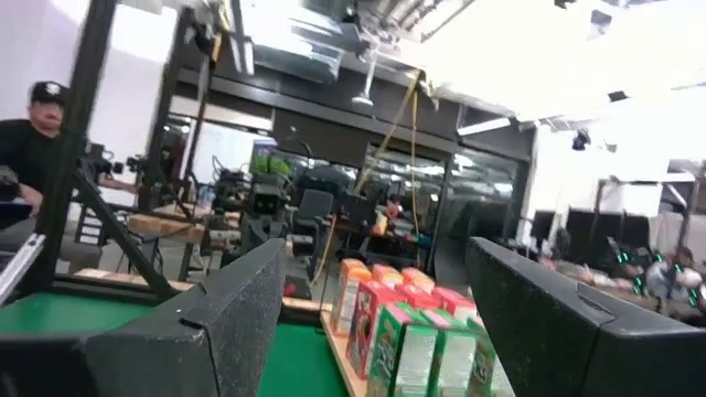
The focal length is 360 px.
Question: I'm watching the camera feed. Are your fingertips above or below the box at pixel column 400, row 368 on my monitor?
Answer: above

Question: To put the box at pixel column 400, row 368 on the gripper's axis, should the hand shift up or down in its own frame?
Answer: down

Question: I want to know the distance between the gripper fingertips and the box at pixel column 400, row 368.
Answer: 358 mm

